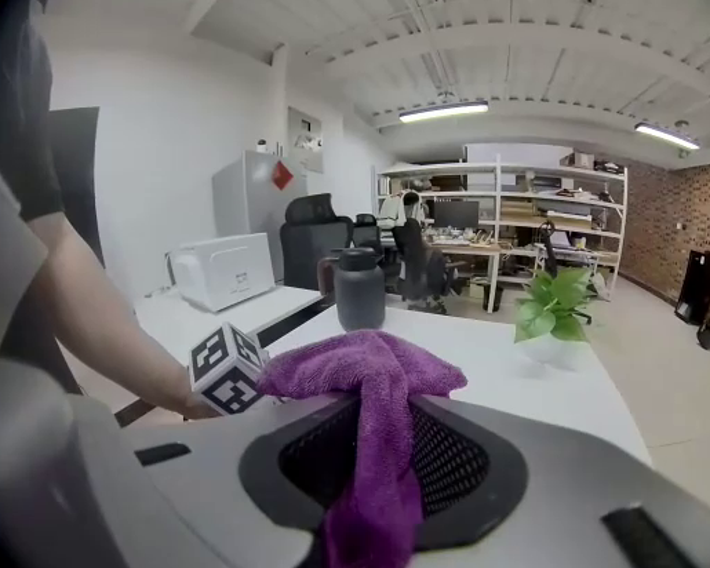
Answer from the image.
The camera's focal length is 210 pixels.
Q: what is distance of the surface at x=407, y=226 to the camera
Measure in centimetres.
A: Around 153.3 centimetres.
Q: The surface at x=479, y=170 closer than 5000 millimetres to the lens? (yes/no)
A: yes
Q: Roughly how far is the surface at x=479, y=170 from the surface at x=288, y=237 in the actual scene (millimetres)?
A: About 2969 millimetres, straight-line.
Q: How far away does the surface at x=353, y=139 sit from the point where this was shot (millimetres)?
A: About 2656 millimetres from the camera.
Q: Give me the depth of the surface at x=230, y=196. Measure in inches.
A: The camera is 49.3 inches from the surface at x=230, y=196.
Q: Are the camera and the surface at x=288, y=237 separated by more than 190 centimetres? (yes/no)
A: no
